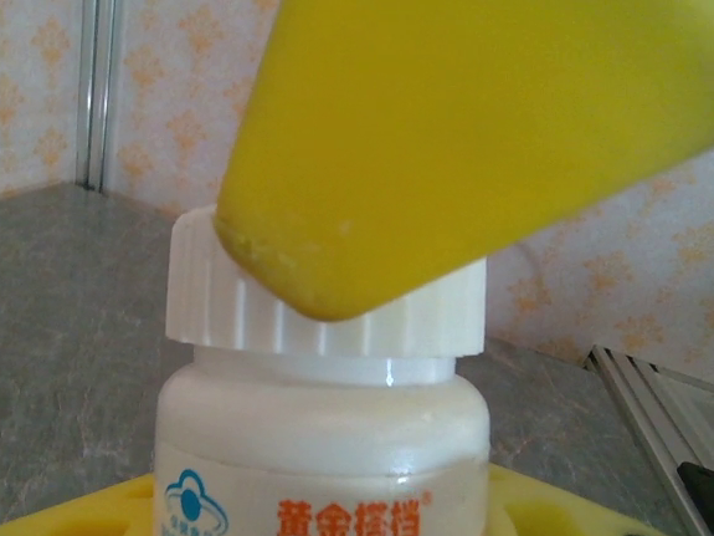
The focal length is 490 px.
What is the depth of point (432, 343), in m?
0.06
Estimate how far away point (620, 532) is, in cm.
6.2
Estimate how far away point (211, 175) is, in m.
0.67
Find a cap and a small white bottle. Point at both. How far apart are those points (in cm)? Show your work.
Cap: pixel (219, 307), depth: about 5.7 cm
Small white bottle: pixel (320, 459), depth: about 5.1 cm
Offset across the image: about 2.0 cm
Depth offset = 5.7 - 5.1 = 0.6 cm
Total distance = sqrt(offset across the image^2 + depth offset^2) = sqrt(2.0^2 + 0.6^2) = 2.1 cm
